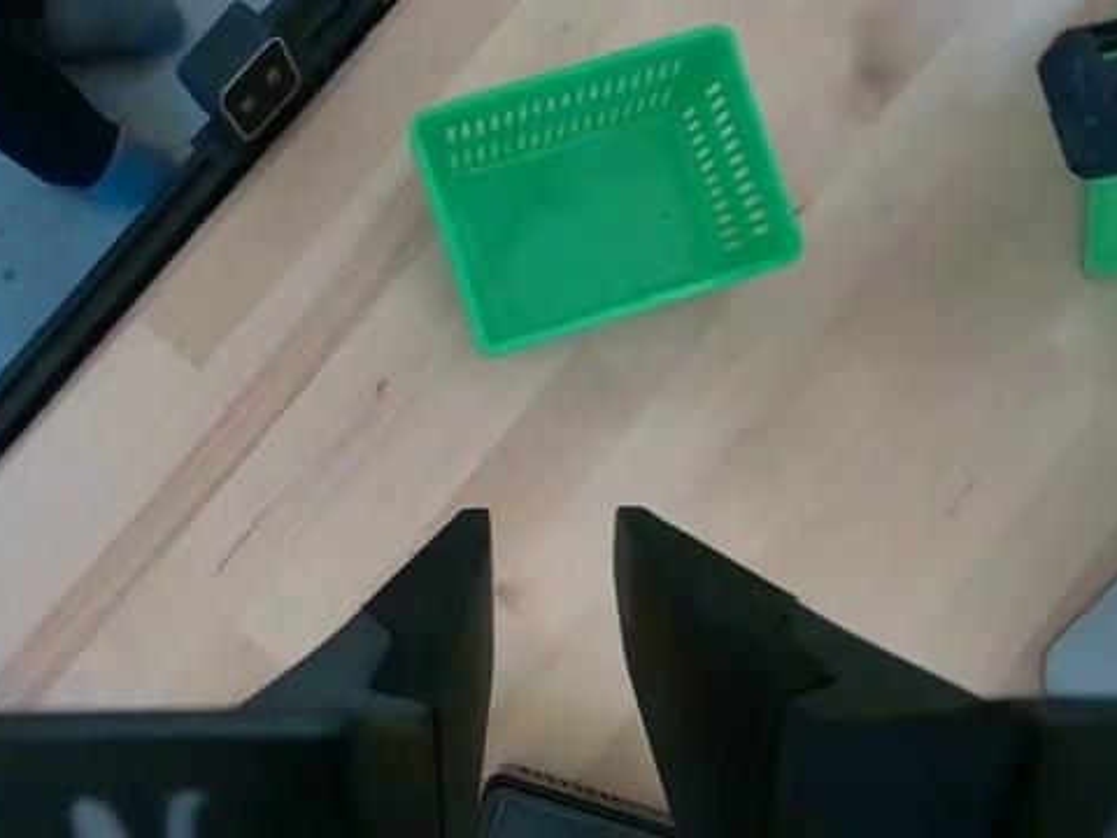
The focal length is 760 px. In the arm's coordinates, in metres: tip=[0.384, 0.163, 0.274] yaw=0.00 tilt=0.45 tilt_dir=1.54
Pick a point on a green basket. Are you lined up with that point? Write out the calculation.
Green basket: at (610, 199)
Where the gripper would land: (499, 503)
Offset right in the image ≈ 0.058 m
Offset up in the image ≈ 0.158 m
Image right, in the arm's axes = (cos(yaw), sin(yaw)) = (cos(0.00), sin(0.00)) = (1.000, 0.000)
Image up, in the arm's axes = (-sin(yaw), cos(yaw)) = (0.000, 1.000)
Move = offset right × image right + offset up × image up = 0.058 × (1.000, 0.000) + 0.158 × (0.000, 1.000) = (0.058, 0.158) m
New position = tip + move = (0.384, 0.163) + (0.058, 0.158) = (0.442, 0.321) m
Length of the move = √(0.058² + 0.158²) = 0.168 m
Lined up (within 0.02 m)? 0.168 ≥ 0.02, so no
